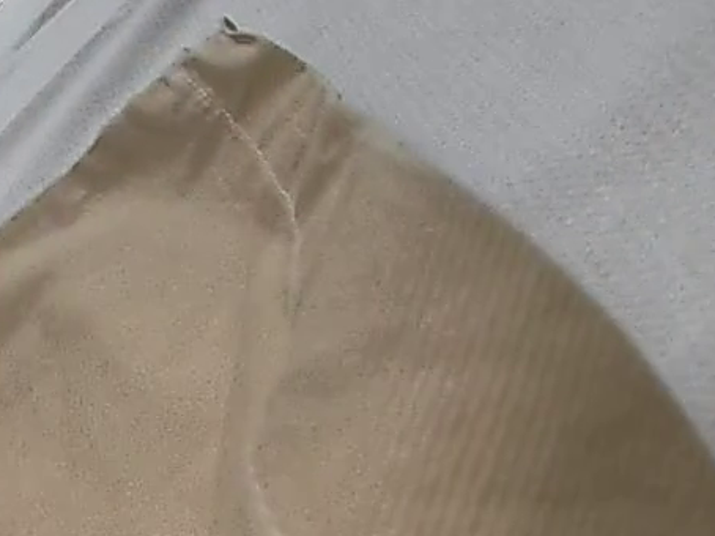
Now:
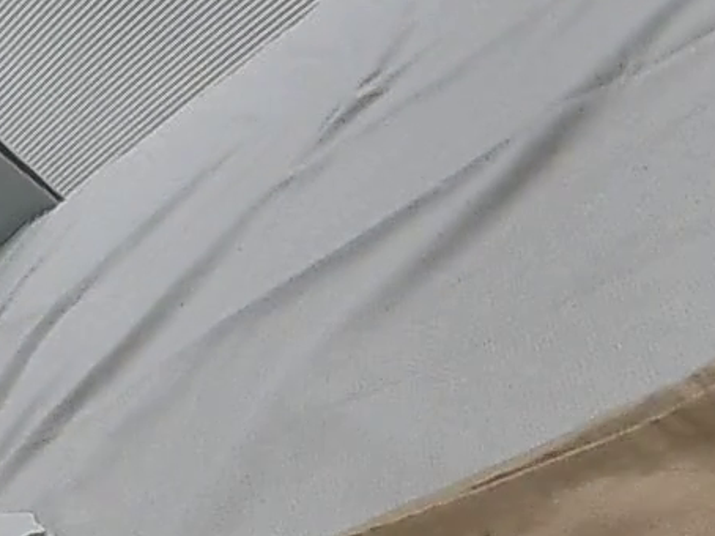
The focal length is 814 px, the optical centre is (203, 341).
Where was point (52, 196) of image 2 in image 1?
out of view
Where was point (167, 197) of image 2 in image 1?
out of view
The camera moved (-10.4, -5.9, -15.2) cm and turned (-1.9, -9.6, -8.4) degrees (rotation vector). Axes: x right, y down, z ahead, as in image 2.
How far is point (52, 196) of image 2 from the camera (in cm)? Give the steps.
Match in image 1: out of view, so can't triangulate
Depth by eye ≈ 142.0 cm
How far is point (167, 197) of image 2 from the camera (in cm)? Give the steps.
Match in image 1: out of view, so can't triangulate
Depth by eye ≈ 91.6 cm
